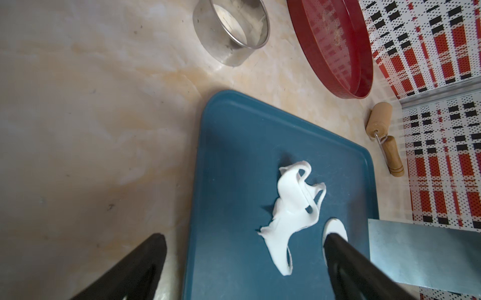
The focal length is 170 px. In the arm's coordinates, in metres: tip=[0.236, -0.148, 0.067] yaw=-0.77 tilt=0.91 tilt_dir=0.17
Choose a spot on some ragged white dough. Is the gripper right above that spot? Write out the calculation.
Ragged white dough: pixel (293, 219)
Spot straight below the gripper: (203, 226)
Offset right in the picture: about 0.103 m
Offset up in the picture: about -0.003 m
Picture right, in the arm's axes = (cos(yaw), sin(yaw)) = (cos(-0.77), sin(-0.77)) = (0.718, -0.696)
Picture up, in the arm's axes = (-sin(yaw), cos(yaw)) = (0.696, 0.718)
Move = offset right * picture right + offset up * picture up = 0.103 * (0.718, -0.696) + (-0.003) * (0.696, 0.718) = (0.072, -0.074) m
New position = tip + move = (0.236, -0.148) + (0.072, -0.074) = (0.308, -0.222) m
Length of the move = sqrt(0.072^2 + (-0.074)^2) = 0.103 m
Lined up (within 0.02 m)? 0.103 >= 0.02, so no
